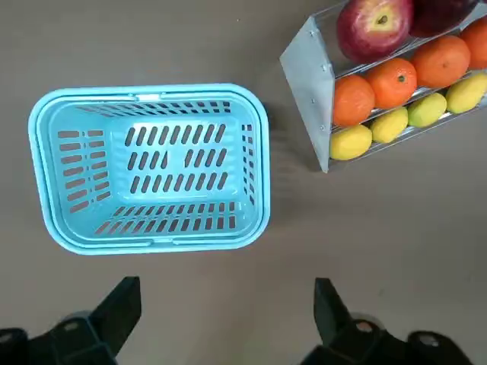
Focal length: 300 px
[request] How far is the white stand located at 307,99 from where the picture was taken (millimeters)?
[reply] Approximately 493 millimeters.
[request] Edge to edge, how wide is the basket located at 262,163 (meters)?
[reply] Approximately 0.324 meters.
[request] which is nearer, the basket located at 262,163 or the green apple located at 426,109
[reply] The basket.
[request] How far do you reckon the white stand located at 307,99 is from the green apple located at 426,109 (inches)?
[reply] Approximately 9.3 inches.
